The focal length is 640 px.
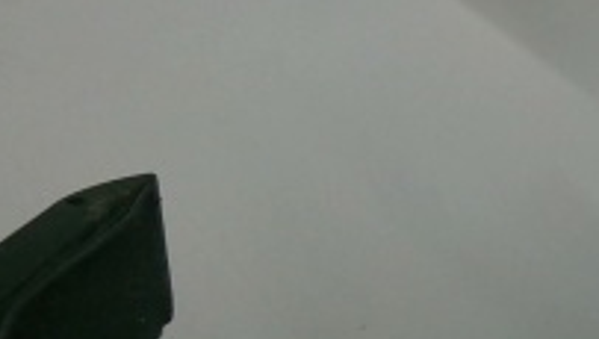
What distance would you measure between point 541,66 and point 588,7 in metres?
0.04

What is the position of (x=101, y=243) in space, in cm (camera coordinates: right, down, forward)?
(-2.1, 0.8, 7.5)

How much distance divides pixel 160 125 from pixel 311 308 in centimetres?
8.5

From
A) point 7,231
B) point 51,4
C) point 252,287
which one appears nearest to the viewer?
point 252,287

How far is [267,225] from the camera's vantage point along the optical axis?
201 millimetres

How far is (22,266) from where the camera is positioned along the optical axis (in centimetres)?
7.0

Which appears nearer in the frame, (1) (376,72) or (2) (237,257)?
(2) (237,257)

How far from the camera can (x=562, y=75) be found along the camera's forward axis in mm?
218

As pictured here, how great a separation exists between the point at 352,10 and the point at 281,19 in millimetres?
27

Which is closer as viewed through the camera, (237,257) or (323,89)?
(237,257)

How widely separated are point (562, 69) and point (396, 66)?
0.197ft

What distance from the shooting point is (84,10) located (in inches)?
10.43

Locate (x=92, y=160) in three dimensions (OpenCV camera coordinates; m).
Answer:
(-0.065, -0.003, 0.223)

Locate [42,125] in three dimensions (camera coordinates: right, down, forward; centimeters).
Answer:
(-8.4, -1.5, 23.4)

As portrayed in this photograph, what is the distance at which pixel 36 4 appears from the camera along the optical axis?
0.884 ft

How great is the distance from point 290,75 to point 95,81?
68 millimetres

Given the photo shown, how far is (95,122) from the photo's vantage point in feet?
0.76

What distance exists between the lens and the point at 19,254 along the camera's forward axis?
72 mm

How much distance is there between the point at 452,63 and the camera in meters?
0.23

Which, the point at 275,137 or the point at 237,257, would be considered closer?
the point at 237,257

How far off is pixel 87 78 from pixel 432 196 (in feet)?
0.43

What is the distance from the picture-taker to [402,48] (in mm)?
234

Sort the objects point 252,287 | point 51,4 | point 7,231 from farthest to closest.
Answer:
point 51,4, point 7,231, point 252,287
